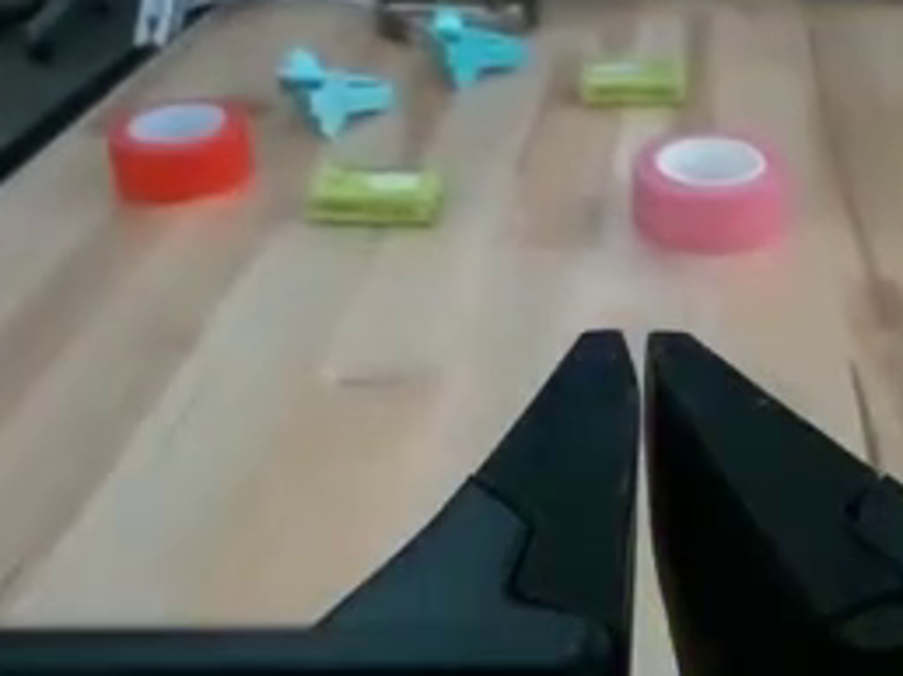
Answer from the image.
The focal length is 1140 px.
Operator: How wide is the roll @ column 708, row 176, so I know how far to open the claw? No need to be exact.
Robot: about 0.06 metres
